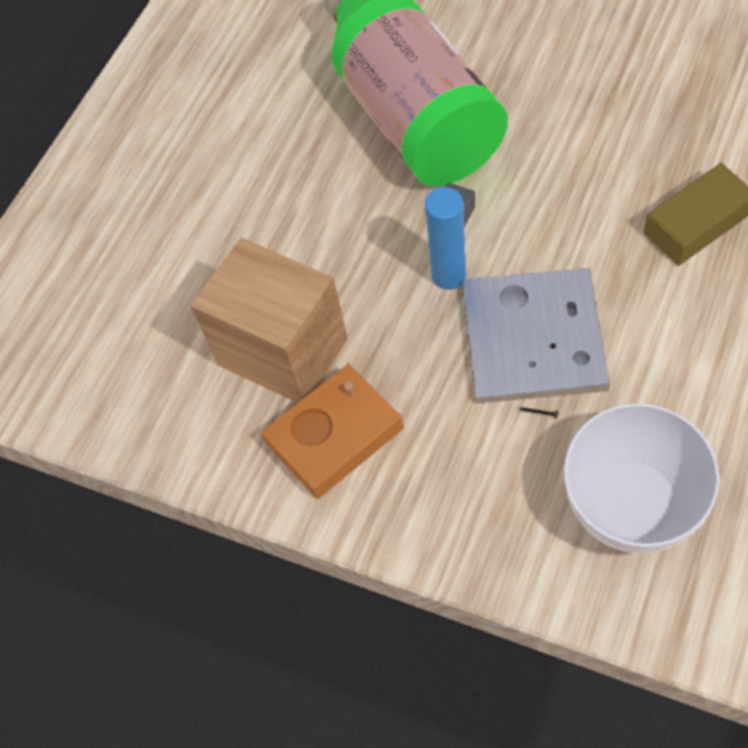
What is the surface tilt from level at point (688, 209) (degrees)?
0°
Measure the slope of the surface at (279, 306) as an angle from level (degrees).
0°
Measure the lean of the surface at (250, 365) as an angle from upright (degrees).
0°
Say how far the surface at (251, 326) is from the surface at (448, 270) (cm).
13.1 centimetres
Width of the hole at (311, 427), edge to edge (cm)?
2.4 centimetres
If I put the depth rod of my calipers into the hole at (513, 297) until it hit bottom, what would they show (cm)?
0.7 centimetres
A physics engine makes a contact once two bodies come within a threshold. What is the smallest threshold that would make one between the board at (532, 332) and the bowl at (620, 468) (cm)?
3.7 centimetres
